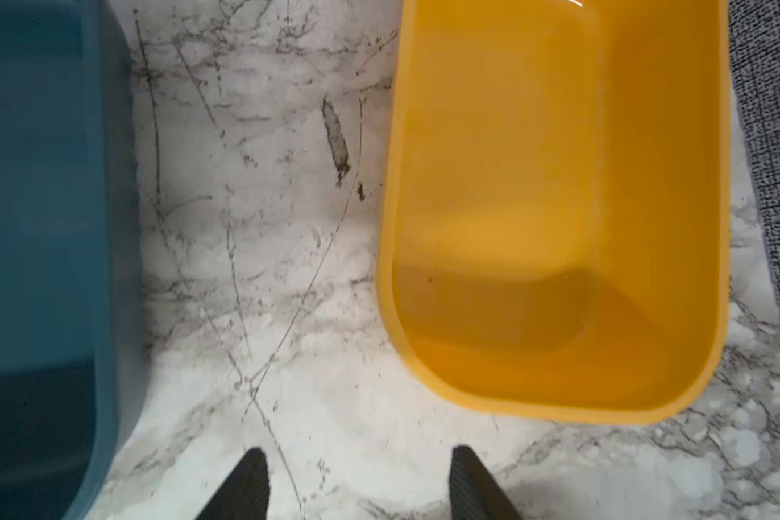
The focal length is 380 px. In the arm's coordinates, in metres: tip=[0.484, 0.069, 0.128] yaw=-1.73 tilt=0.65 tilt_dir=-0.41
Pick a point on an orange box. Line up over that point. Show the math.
Orange box: pixel (557, 191)
Where the gripper would land: (328, 398)
Error right in the picture ≈ 0.137 m
Error up in the picture ≈ 0.112 m
Picture right, in the arm's axes = (cos(yaw), sin(yaw)) = (cos(-1.73), sin(-1.73)) = (-0.159, -0.987)
Picture up, in the arm's axes = (-sin(yaw), cos(yaw)) = (0.987, -0.159)
Move = error right · picture right + error up · picture up = 0.137 · (-0.159, -0.987) + 0.112 · (0.987, -0.159) = (0.089, -0.153) m
Target = tip + move = (0.484, 0.069) + (0.089, -0.153) = (0.573, -0.084) m
Distance to move = √(0.089² + (-0.153)²) = 0.177 m
Lined up already (within 0.02 m)? 0.177 ≥ 0.02, so no
